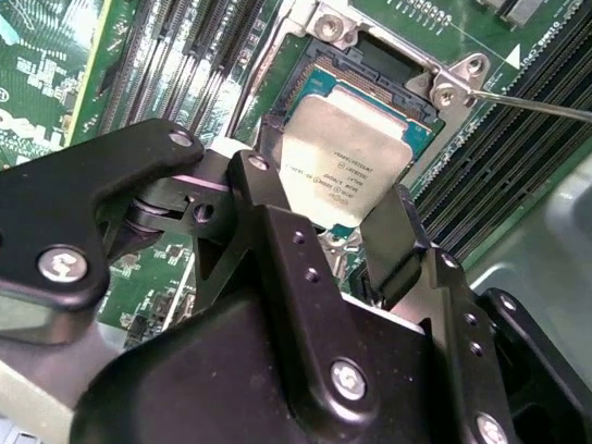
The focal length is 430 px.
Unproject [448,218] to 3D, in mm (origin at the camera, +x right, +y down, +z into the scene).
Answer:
(63, -2, 179)

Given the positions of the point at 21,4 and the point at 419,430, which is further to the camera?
the point at 21,4

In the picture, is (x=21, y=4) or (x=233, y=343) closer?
(x=233, y=343)

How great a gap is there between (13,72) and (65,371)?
0.125 metres

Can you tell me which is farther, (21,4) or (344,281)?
(344,281)

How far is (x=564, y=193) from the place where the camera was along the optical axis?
0.562 feet

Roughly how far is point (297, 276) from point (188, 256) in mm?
125

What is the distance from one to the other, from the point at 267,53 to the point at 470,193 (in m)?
0.095

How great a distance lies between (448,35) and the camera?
136 millimetres

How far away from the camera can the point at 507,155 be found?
6.26 inches

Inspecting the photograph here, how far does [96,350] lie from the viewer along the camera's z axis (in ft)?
0.209

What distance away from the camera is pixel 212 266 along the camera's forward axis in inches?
4.29

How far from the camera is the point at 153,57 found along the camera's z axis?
0.447 feet

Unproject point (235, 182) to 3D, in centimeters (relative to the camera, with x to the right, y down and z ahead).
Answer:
(-1.5, -1.0, 10.6)

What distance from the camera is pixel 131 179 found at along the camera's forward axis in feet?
0.282

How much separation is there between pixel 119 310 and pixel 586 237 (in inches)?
8.08

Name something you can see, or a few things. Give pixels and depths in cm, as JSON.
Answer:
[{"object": "cpu", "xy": [345, 155], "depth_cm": 14.4}, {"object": "socket", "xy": [367, 65], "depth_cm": 13.9}]

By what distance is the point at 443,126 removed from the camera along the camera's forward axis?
15.5cm
